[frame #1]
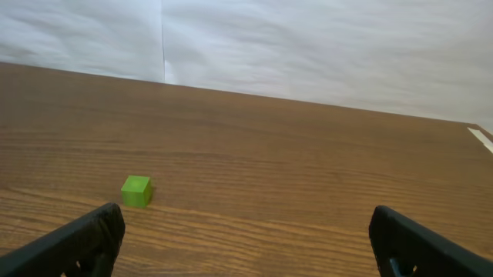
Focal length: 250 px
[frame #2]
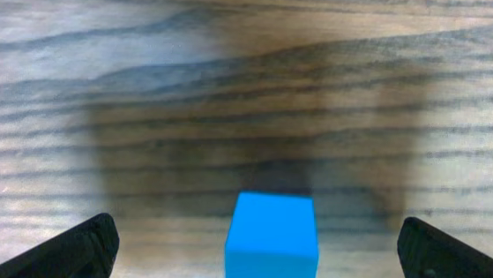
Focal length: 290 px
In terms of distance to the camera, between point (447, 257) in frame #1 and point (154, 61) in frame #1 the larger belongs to point (154, 61) in frame #1.
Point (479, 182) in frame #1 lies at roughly 16.7 in from the camera.
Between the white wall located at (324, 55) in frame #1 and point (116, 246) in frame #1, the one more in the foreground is point (116, 246) in frame #1.
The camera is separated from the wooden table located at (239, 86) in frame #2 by 3.4 in.
